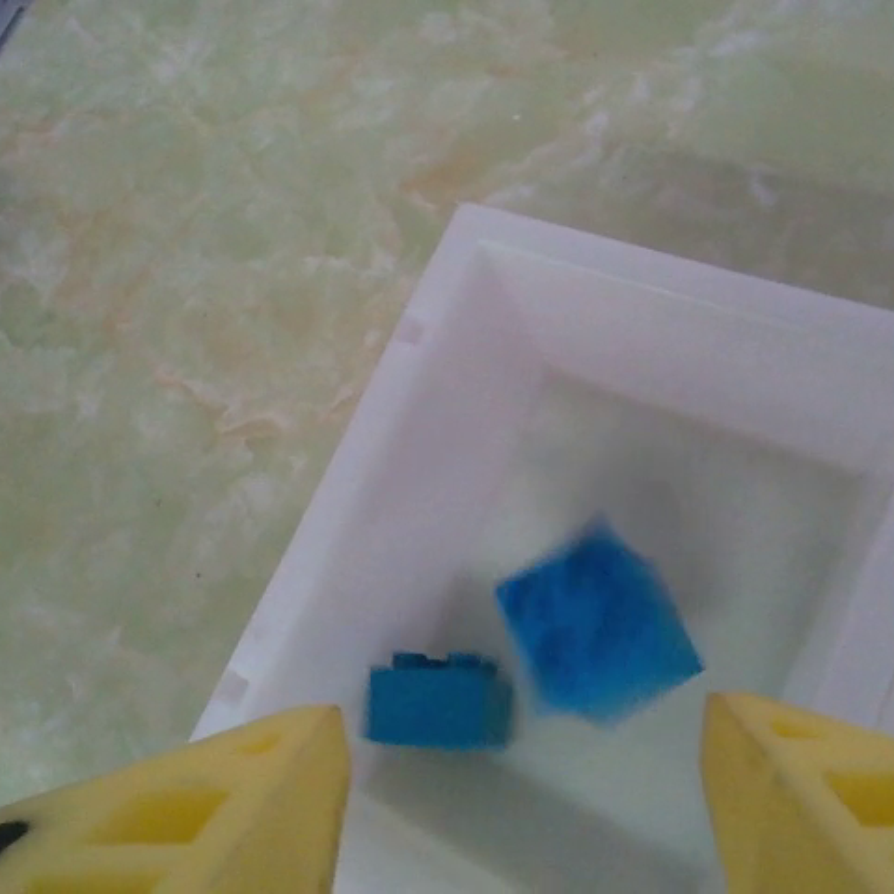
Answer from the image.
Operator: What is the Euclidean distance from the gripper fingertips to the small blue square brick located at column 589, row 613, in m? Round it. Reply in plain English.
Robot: The gap between the jaw tips and the small blue square brick located at column 589, row 613 is about 0.09 m.
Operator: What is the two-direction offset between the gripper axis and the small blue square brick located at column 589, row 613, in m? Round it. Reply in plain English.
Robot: The in-plane displacement from the gripper axis to the small blue square brick located at column 589, row 613 amounts to 0.02 m to the right and 0.04 m down.
